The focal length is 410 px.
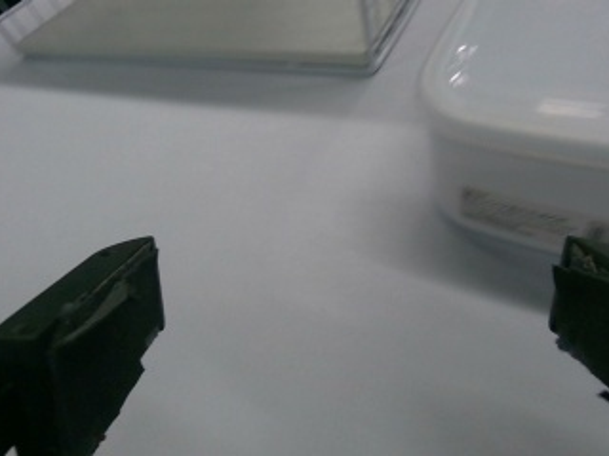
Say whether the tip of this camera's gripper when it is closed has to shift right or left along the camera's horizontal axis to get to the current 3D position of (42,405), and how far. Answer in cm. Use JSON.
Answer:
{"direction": "left", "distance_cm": 5.1}

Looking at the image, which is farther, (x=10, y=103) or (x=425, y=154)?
(x=10, y=103)

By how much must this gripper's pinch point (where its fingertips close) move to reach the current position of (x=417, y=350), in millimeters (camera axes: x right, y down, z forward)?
(29, 37, 40)

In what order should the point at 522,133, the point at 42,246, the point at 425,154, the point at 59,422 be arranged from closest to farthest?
the point at 59,422 < the point at 522,133 < the point at 425,154 < the point at 42,246

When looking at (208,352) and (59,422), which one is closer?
(59,422)

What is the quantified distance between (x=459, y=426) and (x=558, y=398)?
0.109 ft

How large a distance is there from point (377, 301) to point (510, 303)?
50mm

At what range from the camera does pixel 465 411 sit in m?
0.136

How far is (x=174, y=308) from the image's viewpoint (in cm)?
19.3

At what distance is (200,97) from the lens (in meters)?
0.294

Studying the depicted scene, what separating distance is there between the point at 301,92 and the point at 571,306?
221mm

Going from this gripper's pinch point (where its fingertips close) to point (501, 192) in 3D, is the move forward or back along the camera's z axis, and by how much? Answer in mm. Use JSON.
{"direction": "forward", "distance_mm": 24}

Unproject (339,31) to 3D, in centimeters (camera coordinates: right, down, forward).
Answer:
(2.4, -13.0, 27.2)

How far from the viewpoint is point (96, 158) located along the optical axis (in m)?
0.283

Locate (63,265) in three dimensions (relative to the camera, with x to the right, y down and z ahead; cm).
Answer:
(-13.2, 2.0, 23.0)

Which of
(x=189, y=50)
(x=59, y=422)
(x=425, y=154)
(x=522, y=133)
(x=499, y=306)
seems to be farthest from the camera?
(x=189, y=50)

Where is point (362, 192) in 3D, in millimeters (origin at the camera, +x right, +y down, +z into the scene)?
(29, -17, 204)

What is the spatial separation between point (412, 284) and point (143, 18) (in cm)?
34.8

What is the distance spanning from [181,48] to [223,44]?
3.9 cm

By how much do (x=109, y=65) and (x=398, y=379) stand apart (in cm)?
35.9

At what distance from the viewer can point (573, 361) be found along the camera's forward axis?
5.31 inches

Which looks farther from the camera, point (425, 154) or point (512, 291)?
point (425, 154)

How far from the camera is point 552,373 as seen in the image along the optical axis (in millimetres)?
135

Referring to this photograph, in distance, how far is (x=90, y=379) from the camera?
6.7cm

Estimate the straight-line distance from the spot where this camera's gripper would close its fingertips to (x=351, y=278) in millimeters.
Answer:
67

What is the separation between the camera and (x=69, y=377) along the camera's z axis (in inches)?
2.46

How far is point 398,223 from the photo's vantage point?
188 millimetres
